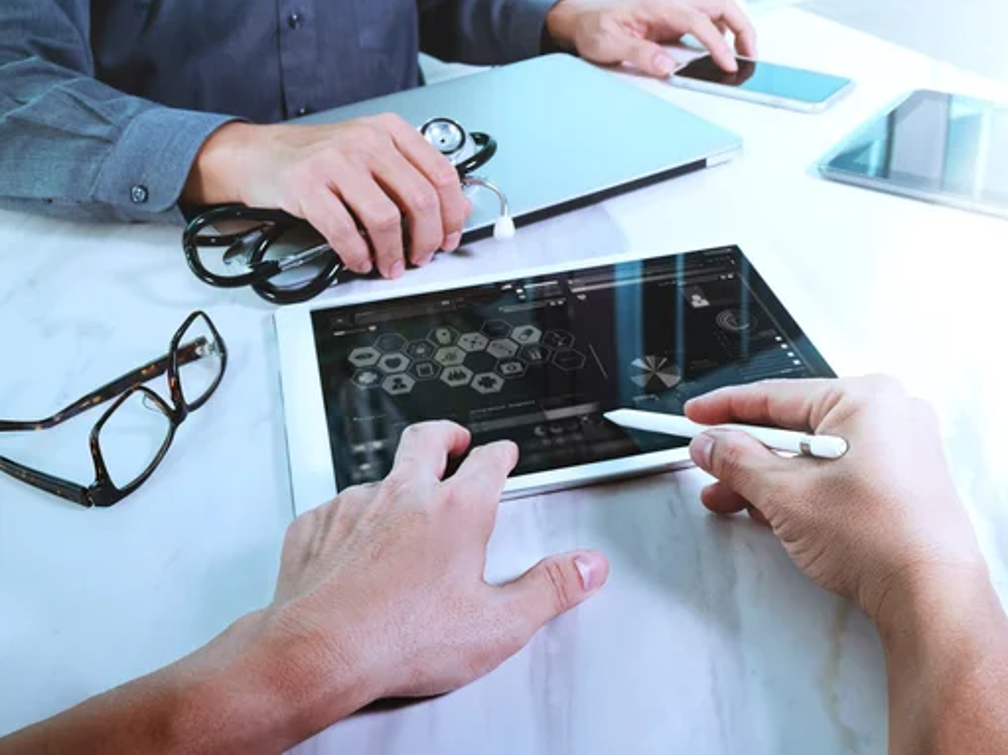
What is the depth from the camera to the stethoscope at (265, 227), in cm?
81.4
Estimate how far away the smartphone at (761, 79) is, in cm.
109.9
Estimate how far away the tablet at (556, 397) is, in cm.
69.7
